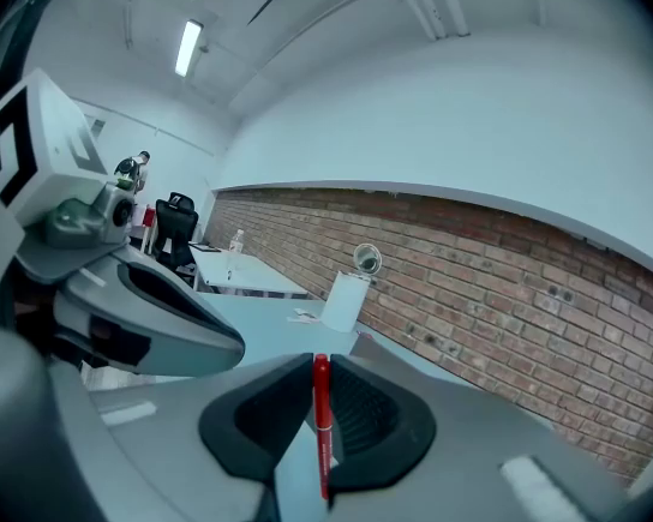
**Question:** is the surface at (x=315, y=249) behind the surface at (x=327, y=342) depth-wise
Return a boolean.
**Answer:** True

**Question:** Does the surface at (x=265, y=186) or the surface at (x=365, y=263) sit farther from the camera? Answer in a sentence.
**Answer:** Between the surface at (x=365, y=263) and the surface at (x=265, y=186), the one that lies farther from the camera is the surface at (x=265, y=186).

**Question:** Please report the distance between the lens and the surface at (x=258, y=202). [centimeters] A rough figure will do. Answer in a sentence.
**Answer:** From the look of it, the surface at (x=258, y=202) is 183 cm from the camera.

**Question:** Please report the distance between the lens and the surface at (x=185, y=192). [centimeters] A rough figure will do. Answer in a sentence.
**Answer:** The distance between the lens and the surface at (x=185, y=192) is 295 cm.

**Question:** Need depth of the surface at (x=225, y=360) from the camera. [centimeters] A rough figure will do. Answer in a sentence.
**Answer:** Seen from the camera, the surface at (x=225, y=360) lies at a depth of 9 cm.

